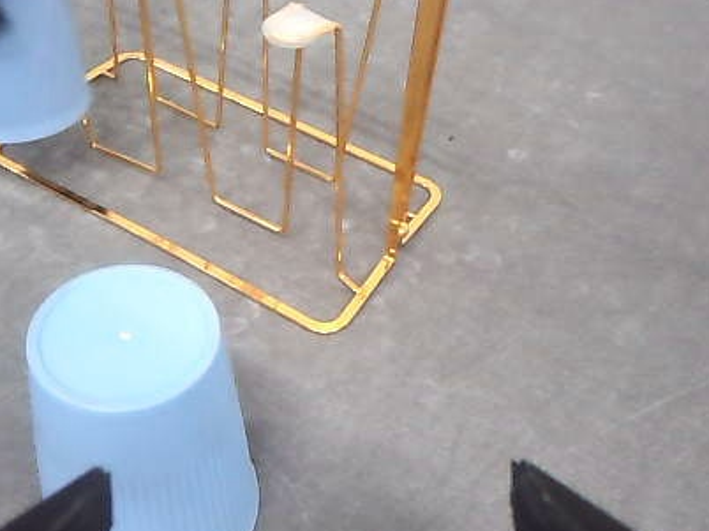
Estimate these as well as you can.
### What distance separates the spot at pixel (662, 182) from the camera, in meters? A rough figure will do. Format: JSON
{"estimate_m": 0.49}

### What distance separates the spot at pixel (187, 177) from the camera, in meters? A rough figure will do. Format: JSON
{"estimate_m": 0.45}

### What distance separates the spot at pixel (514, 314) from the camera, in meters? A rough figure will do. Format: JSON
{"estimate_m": 0.40}

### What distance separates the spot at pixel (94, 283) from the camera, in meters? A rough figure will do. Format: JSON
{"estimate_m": 0.25}

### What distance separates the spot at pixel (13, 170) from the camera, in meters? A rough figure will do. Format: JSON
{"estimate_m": 0.43}

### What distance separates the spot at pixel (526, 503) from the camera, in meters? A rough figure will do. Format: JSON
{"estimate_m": 0.11}

